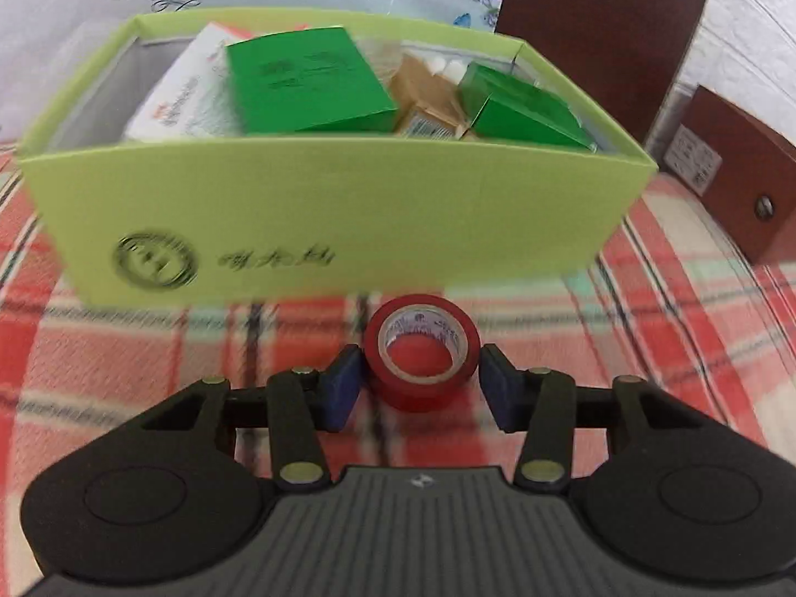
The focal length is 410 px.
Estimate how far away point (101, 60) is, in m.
0.14
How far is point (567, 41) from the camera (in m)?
0.29
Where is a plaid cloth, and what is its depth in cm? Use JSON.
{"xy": [768, 349], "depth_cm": 23.7}
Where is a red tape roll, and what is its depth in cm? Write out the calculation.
Pixel: (425, 314)
Opposite edges: (368, 363), (479, 339)
Size in the image = sqrt((479 - 368)**2 + (363 - 339)**2) = 114 px
Physical size ~ 4.3 cm
Depth = focal length * physical size / size in the image = 410 * 4.3 / 114 = 15.5 cm
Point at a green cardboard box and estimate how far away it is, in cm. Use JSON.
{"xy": [278, 215], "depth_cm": 14.4}
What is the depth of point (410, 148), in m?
0.14
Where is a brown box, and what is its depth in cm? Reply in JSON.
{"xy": [740, 165], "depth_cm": 31.2}
